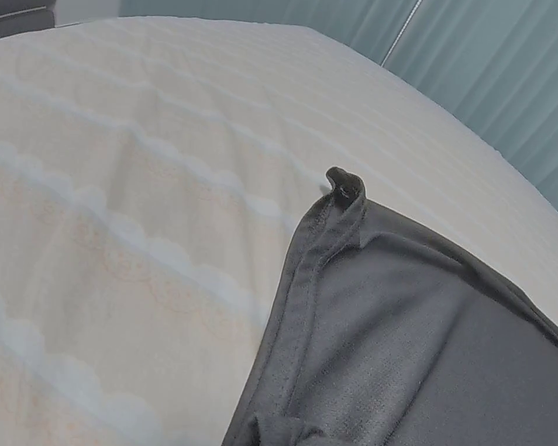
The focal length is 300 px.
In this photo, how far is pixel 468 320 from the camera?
210mm

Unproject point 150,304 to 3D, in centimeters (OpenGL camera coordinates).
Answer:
(-6.0, -3.5, -13.0)

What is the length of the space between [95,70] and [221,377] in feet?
1.084

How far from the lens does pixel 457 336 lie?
0.191m

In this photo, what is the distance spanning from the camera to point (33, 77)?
24.2 cm

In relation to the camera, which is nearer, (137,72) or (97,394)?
(97,394)

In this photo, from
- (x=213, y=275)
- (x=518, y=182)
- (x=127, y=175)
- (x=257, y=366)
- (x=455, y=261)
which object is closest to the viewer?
(x=257, y=366)

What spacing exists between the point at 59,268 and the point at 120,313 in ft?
0.127

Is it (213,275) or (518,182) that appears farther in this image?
(518,182)

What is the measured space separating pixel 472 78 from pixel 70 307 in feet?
5.578

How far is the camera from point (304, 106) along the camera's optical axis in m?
0.390

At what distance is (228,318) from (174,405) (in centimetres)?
5.0

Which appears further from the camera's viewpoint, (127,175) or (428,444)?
(127,175)

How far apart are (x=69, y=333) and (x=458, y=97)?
5.571 feet

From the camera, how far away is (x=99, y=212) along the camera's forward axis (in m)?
0.155

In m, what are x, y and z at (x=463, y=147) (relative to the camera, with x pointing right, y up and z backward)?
(0.461, 0.214, -0.720)

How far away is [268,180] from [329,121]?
0.190m

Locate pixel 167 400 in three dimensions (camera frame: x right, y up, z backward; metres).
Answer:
(-0.045, -0.069, -0.102)

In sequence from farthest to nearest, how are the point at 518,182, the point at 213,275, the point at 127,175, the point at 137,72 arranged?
1. the point at 518,182
2. the point at 137,72
3. the point at 127,175
4. the point at 213,275

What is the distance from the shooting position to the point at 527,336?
0.771ft

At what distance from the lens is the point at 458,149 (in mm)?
650

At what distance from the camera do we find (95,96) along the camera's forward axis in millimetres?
245

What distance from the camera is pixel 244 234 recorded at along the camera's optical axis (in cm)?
18.6
